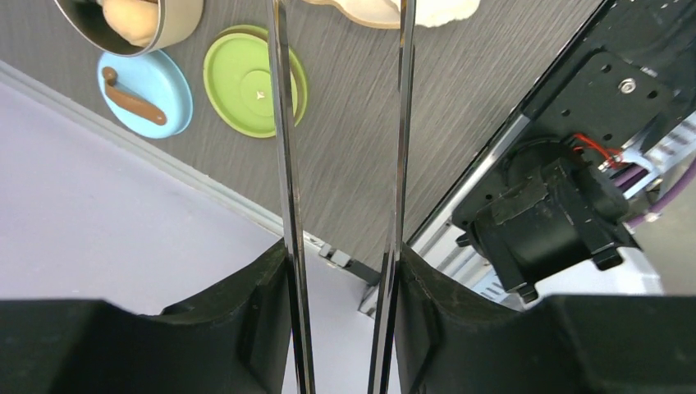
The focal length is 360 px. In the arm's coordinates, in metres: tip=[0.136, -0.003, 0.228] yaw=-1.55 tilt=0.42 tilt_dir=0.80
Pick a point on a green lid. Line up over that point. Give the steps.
Green lid: pixel (254, 78)
Spot straight below the gripper: (416, 93)
Error right in the image ≈ -0.159 m
Error up in the image ≈ 0.006 m
Image right, in the arm's axes = (cos(yaw), sin(yaw)) = (cos(-1.55), sin(-1.55)) = (0.021, -1.000)
Image up, in the arm's axes = (-sin(yaw), cos(yaw)) = (1.000, 0.021)
Move = error right · image right + error up · image up = -0.159 · (0.021, -1.000) + 0.006 · (1.000, 0.021) = (0.003, 0.159) m
Goal = tip + move = (0.136, -0.003) + (0.003, 0.159) = (0.139, 0.156) m
Distance to move = √(0.003² + 0.159²) = 0.159 m
Lined up already (within 0.02 m)? 0.159 ≥ 0.02, so no
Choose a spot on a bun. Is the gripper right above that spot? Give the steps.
Bun: pixel (131, 20)
Spot straight below the gripper: (416, 93)
Error right in the image ≈ -0.241 m
Error up in the image ≈ 0.061 m
Image right, in the arm's axes = (cos(yaw), sin(yaw)) = (cos(-1.55), sin(-1.55)) = (0.021, -1.000)
Image up, in the arm's axes = (-sin(yaw), cos(yaw)) = (1.000, 0.021)
Move = error right · image right + error up · image up = -0.241 · (0.021, -1.000) + 0.061 · (1.000, 0.021) = (0.056, 0.242) m
Goal = tip + move = (0.136, -0.003) + (0.056, 0.242) = (0.192, 0.239) m
Distance to move = √(0.056² + 0.242²) = 0.248 m
Lined up (within 0.02 m)? 0.248 ≥ 0.02, so no
